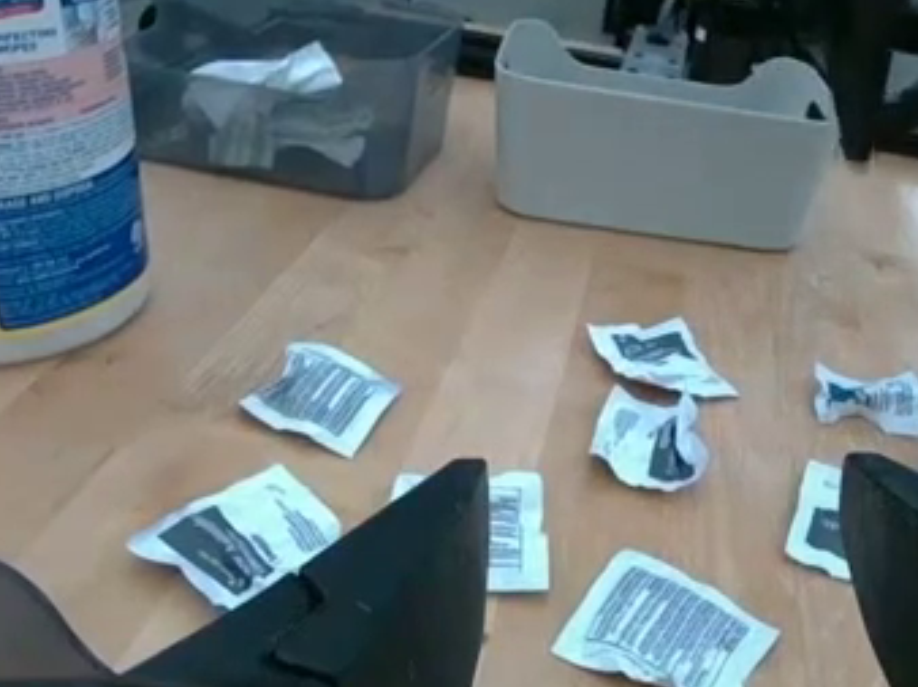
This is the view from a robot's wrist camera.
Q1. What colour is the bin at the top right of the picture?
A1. The bin at the top right is light grey.

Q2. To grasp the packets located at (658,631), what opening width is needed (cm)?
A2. 5.3 cm

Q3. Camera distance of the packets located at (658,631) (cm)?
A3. 26.1 cm

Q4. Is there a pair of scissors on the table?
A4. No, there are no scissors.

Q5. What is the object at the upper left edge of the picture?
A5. A canister of disinfecting wipes.

